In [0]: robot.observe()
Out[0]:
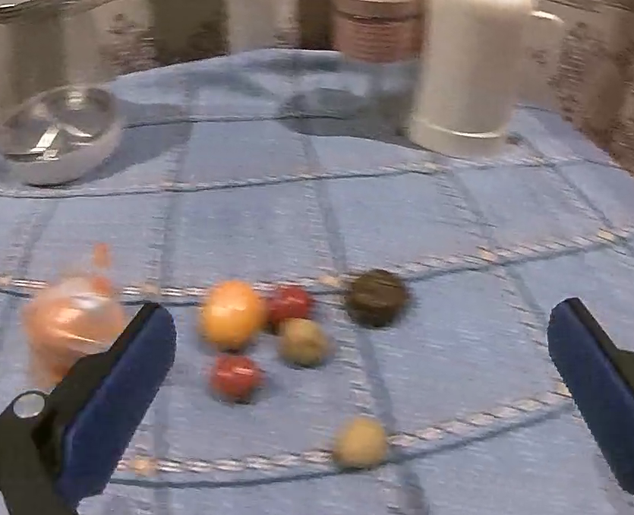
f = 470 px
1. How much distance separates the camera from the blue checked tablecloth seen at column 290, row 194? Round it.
40 cm.
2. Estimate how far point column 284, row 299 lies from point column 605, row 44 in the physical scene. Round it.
76 cm.
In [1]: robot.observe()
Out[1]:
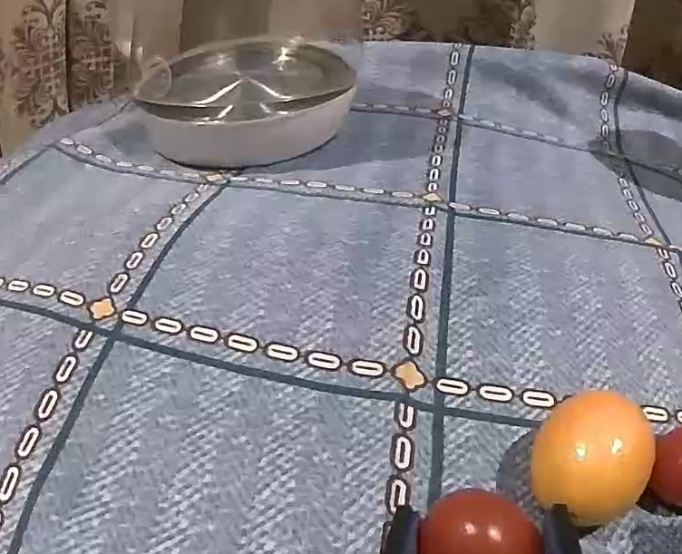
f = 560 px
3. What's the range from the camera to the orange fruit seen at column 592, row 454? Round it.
14 cm.
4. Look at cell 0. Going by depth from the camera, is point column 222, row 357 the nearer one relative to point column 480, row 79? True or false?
True.
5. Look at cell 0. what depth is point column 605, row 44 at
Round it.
66 cm.
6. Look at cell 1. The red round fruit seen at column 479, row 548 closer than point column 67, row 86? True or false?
True.
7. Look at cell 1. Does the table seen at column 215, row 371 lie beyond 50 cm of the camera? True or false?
False.
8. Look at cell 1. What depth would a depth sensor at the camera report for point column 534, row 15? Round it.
43 cm.
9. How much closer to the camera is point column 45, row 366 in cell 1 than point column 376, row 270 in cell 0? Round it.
13 cm.
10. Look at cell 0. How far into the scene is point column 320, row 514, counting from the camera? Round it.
21 cm.
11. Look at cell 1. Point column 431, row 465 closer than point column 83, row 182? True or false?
True.
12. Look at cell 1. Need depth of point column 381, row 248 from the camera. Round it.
26 cm.
